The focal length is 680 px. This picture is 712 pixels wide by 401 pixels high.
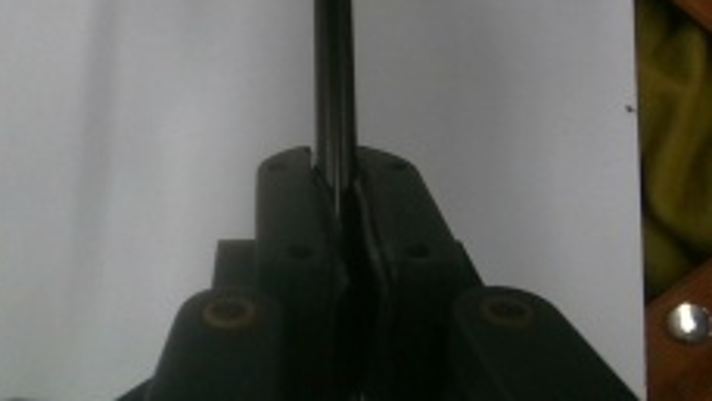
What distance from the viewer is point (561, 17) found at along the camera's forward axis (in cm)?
18.9

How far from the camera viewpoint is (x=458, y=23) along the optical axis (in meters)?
0.180

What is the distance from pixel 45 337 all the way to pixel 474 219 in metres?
0.105

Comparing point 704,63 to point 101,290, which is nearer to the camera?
point 101,290

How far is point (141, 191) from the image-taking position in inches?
5.99

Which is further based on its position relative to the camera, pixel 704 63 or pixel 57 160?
pixel 704 63

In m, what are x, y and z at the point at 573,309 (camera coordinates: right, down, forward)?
(0.053, 0.027, 0.176)

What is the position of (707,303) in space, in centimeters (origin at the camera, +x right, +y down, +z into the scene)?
(11.8, 3.4, 24.8)

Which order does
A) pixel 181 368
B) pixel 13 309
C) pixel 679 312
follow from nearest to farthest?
pixel 181 368 → pixel 13 309 → pixel 679 312

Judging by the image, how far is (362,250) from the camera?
0.088m

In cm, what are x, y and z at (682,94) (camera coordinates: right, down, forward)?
(11.6, -3.8, 25.6)

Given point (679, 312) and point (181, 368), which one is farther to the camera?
point (679, 312)

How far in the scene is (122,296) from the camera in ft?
0.485

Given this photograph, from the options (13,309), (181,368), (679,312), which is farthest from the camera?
(679,312)

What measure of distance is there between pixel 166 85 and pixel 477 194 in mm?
82

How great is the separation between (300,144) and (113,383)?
7.0 cm

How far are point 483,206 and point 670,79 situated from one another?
12.4cm

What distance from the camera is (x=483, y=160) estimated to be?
17.6cm

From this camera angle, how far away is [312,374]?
8.0cm

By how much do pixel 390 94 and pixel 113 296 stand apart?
83 mm

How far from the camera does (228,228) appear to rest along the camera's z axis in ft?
0.512

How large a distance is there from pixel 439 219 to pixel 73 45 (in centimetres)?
10.8

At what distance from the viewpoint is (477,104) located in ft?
0.585
